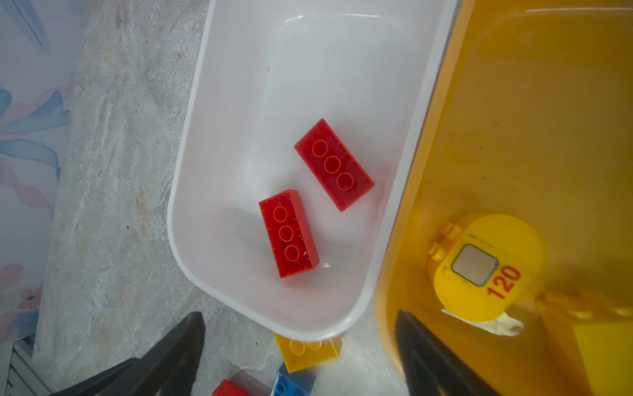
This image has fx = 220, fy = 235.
Given the yellow lego at x=304, y=355 and the blue lego at x=295, y=384, the object closer to the gripper's fingertips is the yellow lego.
The vertical direction in the picture that takes the blue lego at x=295, y=384 to the long red lego at x=282, y=208 is up.
Looking at the long red lego at x=282, y=208, you'd find the gripper off to the right in this shot.
